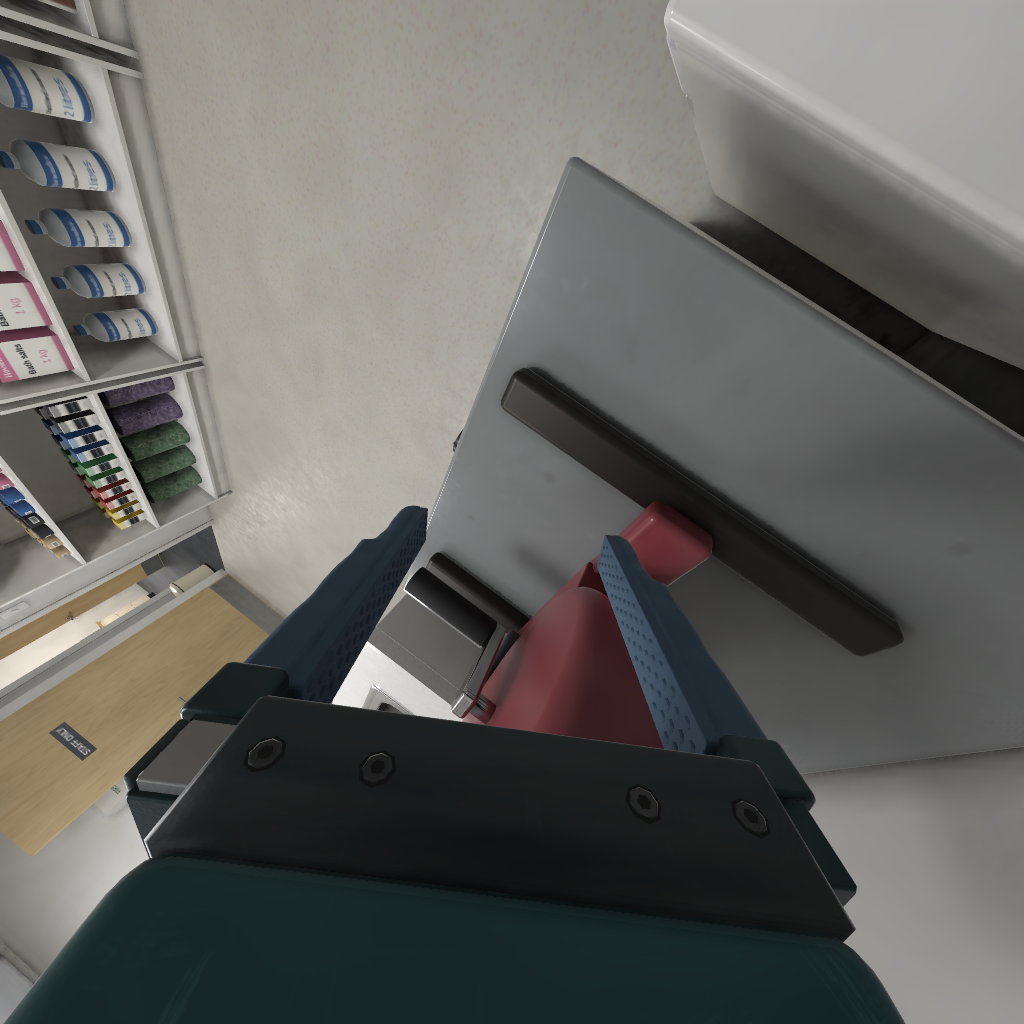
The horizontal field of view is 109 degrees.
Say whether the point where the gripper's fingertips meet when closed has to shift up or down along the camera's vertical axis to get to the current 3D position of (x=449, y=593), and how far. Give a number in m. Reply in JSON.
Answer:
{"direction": "down", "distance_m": 0.073}

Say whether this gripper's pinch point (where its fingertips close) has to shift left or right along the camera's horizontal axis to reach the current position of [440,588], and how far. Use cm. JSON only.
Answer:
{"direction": "left", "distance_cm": 7.5}

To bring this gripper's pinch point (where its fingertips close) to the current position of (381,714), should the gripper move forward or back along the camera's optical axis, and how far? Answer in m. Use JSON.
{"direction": "back", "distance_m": 0.111}

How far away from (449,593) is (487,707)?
125 millimetres

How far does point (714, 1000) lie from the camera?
34 millimetres

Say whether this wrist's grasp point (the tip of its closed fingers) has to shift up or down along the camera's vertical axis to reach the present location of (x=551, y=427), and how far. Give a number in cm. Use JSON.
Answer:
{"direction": "up", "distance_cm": 8.5}

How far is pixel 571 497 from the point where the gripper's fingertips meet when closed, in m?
0.215

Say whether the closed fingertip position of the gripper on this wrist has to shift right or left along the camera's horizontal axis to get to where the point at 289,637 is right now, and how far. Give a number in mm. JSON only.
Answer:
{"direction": "left", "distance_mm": 51}

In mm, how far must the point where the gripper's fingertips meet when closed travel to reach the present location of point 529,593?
335

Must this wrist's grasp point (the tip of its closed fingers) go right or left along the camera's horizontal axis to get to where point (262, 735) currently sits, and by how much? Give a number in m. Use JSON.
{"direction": "left", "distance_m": 0.036}

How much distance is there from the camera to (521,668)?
0.294 meters

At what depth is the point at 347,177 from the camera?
113.2 centimetres

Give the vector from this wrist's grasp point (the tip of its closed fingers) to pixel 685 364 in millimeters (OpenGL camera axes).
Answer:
(126, 120, -97)

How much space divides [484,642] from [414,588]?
91mm

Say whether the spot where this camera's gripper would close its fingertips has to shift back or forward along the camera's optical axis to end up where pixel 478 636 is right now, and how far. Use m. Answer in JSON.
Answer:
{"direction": "forward", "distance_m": 0.200}

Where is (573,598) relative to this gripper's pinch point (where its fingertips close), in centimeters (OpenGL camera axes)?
(4.8, -5.8, -12.1)

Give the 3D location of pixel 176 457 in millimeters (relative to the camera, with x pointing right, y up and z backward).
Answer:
(-2181, 354, -2349)

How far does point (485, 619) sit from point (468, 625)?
0.018 metres

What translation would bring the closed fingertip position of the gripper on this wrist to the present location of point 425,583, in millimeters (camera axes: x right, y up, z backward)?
(-90, -62, -205)

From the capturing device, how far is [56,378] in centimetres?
157.9
